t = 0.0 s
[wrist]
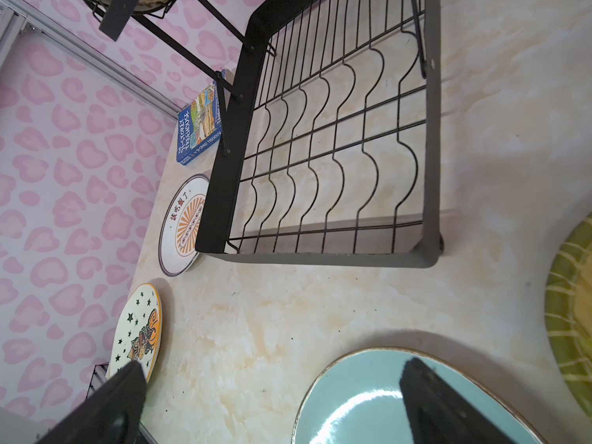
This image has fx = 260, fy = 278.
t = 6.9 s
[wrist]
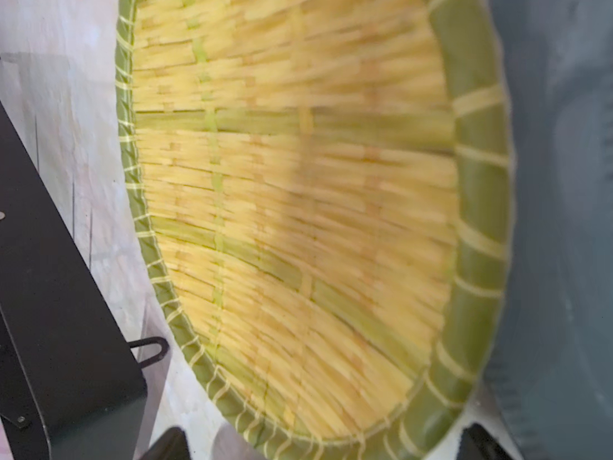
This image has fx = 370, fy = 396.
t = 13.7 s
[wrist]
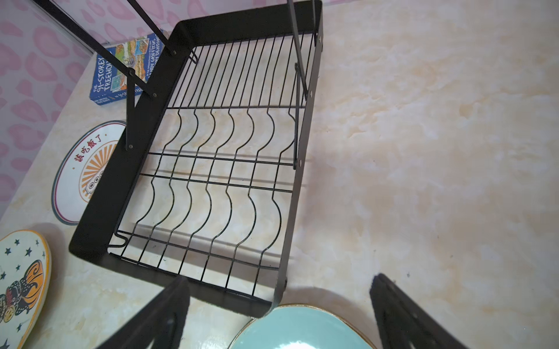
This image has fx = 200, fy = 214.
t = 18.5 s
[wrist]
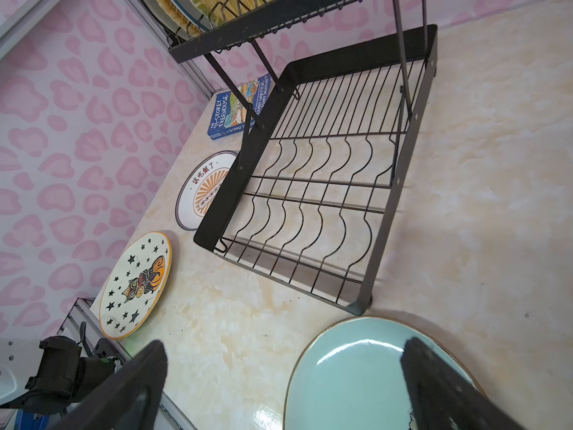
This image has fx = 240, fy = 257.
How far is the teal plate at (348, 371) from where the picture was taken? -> 26.8cm
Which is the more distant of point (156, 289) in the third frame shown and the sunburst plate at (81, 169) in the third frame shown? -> the sunburst plate at (81, 169) in the third frame shown
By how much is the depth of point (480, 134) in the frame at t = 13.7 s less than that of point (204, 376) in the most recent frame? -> 11.3cm
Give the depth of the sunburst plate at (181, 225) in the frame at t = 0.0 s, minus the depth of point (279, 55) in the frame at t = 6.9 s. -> 43.6cm
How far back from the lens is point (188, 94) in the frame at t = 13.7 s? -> 40.7cm
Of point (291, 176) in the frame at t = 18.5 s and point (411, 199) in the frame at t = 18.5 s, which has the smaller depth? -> point (411, 199) in the frame at t = 18.5 s
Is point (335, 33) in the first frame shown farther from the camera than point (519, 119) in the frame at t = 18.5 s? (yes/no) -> yes
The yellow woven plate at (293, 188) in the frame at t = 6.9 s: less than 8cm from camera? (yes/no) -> no
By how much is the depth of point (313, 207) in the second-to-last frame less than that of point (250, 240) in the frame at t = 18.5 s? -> 13.8cm
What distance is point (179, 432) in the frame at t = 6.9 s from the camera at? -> 9.1cm
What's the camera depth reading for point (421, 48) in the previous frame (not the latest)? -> 30.9cm
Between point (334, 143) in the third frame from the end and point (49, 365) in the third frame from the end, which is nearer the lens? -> point (334, 143) in the third frame from the end
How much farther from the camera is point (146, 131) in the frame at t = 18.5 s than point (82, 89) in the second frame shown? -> 48.1cm
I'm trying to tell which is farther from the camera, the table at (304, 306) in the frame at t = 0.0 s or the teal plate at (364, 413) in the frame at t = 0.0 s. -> the table
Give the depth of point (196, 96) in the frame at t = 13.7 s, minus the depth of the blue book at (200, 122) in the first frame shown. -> -19.0cm
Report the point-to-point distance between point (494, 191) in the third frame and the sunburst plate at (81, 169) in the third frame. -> 68.1cm
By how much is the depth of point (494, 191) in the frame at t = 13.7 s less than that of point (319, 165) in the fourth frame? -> 21.0cm
